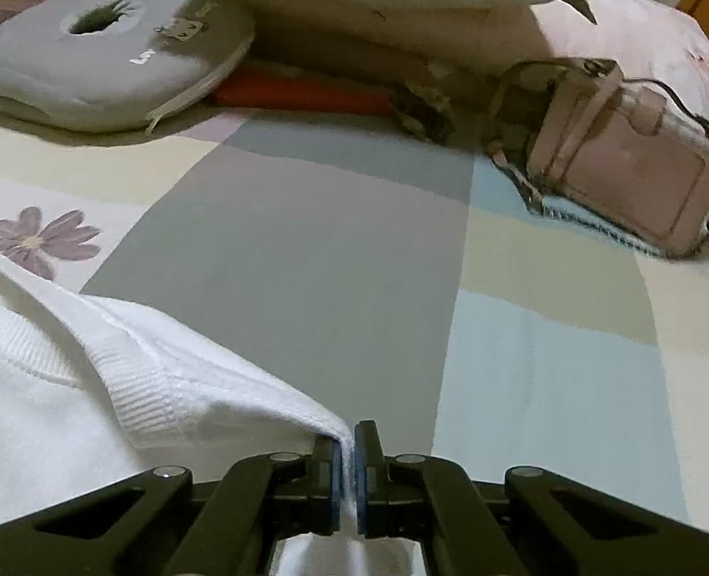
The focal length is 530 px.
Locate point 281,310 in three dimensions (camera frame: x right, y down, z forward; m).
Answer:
(-0.046, 0.014, 0.333)

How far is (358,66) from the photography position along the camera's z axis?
25.17 inches

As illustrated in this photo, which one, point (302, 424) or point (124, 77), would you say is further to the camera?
point (124, 77)

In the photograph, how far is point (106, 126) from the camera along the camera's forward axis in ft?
1.507

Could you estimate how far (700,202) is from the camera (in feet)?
1.483

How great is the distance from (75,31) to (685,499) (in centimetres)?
72.2

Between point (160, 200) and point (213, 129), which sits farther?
point (213, 129)

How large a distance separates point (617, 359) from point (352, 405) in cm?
20.5

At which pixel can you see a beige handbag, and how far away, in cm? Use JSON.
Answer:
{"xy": [630, 170], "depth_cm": 47.9}

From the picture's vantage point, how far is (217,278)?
347mm

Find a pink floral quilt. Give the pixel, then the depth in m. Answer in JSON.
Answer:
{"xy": [652, 27], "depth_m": 0.588}

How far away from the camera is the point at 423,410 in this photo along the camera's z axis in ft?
0.963

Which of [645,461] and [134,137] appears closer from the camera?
[645,461]

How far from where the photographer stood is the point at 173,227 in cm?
37.8

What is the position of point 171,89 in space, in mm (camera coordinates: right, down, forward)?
(-176, -194, 472)

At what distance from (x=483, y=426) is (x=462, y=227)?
20.1 centimetres

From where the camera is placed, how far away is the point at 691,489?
272 millimetres

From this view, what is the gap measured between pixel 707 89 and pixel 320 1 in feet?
1.696

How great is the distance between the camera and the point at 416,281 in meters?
0.378
